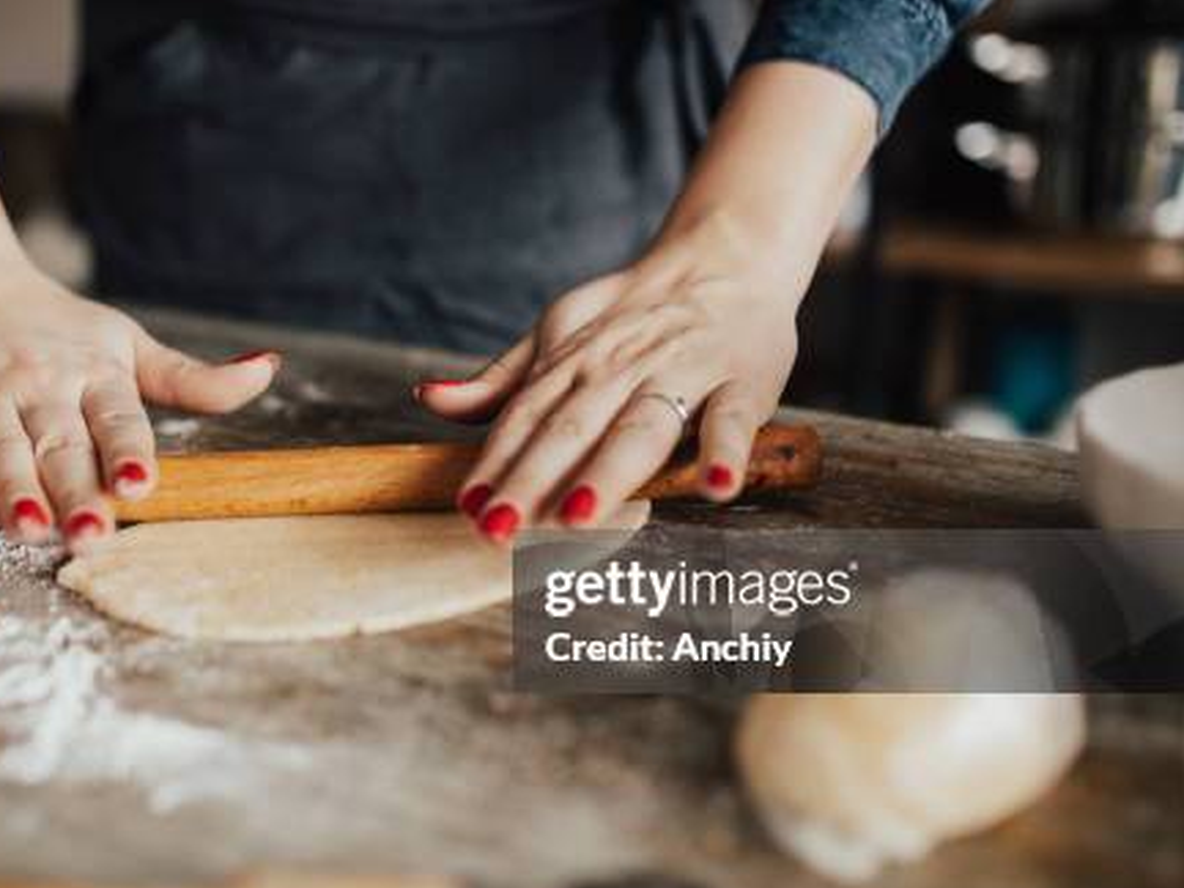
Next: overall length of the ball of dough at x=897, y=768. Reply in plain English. Roughly 9.9 cm at its longest.
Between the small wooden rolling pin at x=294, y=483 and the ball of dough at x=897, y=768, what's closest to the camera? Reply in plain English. The ball of dough is closest.
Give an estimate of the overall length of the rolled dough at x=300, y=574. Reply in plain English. I'd put the rolled dough at x=300, y=574 at 21.2 cm.
